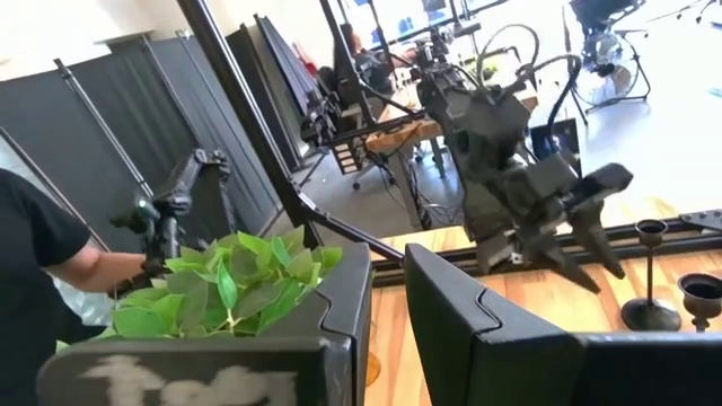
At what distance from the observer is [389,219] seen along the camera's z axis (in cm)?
265.1

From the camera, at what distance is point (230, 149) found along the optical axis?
343.2 centimetres

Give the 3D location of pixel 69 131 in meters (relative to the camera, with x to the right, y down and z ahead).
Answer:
(-1.885, -0.442, 2.350)

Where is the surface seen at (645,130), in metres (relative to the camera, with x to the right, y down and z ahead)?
(2.015, -0.483, 2.526)

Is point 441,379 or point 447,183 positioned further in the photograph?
point 447,183

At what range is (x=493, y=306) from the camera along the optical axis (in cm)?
6.7

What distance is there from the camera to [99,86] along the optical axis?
2578mm

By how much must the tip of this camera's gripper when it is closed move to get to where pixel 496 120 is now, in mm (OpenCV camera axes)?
(141, -105, 288)

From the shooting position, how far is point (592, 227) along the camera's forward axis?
38.3cm

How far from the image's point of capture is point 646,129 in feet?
8.32

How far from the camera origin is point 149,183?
2.72m

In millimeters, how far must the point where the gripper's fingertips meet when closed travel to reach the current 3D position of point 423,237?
826

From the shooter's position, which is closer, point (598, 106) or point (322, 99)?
point (322, 99)

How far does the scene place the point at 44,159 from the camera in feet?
7.24

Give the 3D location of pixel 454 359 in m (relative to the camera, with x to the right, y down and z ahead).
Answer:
(0.019, 0.031, 0.071)

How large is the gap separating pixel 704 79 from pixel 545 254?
3646 mm

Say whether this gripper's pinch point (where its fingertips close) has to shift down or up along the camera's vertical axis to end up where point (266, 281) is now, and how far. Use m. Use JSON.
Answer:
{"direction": "down", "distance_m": 0.043}

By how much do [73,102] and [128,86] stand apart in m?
0.42

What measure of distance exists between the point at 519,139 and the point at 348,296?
0.39 metres

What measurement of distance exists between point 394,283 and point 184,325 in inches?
24.70

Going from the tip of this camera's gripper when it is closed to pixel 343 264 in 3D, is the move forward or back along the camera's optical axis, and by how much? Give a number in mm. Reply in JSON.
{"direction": "back", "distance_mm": 21}

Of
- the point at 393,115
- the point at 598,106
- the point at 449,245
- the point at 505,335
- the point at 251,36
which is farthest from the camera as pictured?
the point at 251,36

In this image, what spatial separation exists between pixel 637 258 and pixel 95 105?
10.135 ft

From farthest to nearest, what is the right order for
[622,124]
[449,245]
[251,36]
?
[251,36] > [622,124] > [449,245]

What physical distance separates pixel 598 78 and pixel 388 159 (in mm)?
2341

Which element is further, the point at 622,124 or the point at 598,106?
the point at 598,106

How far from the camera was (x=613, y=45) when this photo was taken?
3.02m
